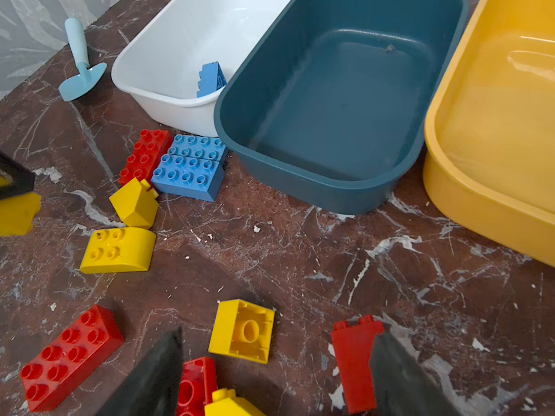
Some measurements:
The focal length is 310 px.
Scanning this photo from top to bottom, which do you reach first, the blue brick at x=191, y=177 or the yellow brick at x=243, y=321?

the blue brick

If you push the blue brick at x=191, y=177 sideways from its left side, as seen from the camera, does it move away from the gripper or toward the gripper?

toward the gripper

From the viewpoint of someone looking out from the camera, is the blue brick at x=191, y=177 on their left or right?

left

